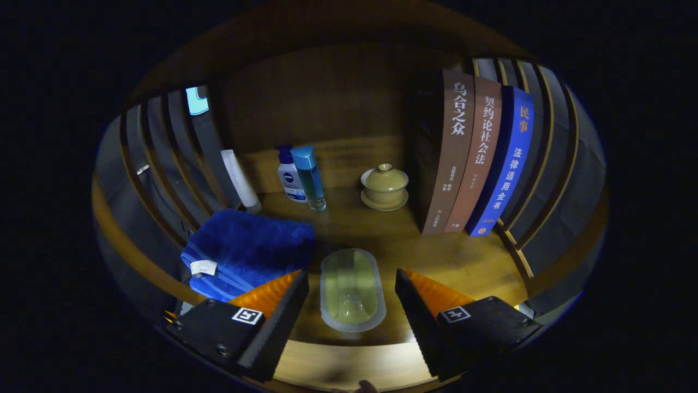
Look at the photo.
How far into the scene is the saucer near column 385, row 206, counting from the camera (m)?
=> 0.305 metres
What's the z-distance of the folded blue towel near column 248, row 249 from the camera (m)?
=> 0.195 metres
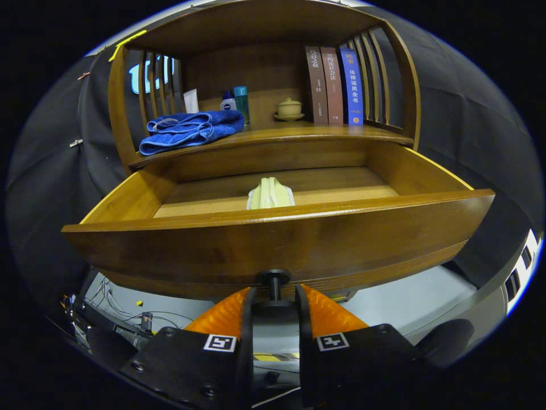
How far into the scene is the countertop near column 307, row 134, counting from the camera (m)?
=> 0.266 metres
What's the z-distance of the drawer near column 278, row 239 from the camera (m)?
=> 0.121 metres
